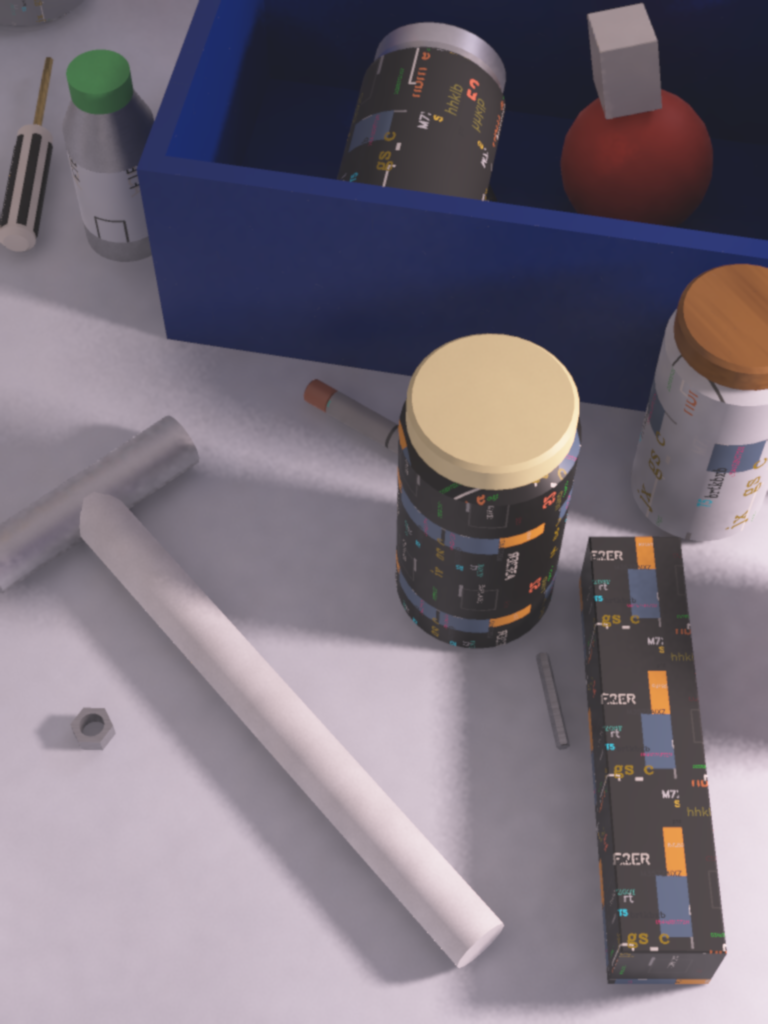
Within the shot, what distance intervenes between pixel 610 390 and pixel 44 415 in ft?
0.91

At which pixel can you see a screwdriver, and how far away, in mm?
(28, 177), 836 mm

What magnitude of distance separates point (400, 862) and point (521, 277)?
0.866 feet

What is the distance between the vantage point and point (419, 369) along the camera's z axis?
2.020 feet

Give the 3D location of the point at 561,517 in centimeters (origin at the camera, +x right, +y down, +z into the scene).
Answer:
(7.2, 0.2, 64.4)

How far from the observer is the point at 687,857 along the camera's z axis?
2.024 feet

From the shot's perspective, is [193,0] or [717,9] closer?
[717,9]

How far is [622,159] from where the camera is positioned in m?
0.78

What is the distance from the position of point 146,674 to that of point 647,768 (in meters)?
0.22

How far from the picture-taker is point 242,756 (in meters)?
0.68

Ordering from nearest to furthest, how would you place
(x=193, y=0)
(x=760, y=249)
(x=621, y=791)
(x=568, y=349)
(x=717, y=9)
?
(x=621, y=791) → (x=760, y=249) → (x=568, y=349) → (x=717, y=9) → (x=193, y=0)

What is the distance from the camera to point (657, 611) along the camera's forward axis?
675mm

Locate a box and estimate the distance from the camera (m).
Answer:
(648, 766), 0.637 m

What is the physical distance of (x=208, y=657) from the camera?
0.68 metres

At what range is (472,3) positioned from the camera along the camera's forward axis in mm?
830

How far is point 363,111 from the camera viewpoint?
0.77 meters

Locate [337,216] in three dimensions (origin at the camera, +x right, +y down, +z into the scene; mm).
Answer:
(-21, -131, 705)

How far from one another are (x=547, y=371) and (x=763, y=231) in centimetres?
26.5

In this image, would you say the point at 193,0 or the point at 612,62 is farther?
the point at 193,0
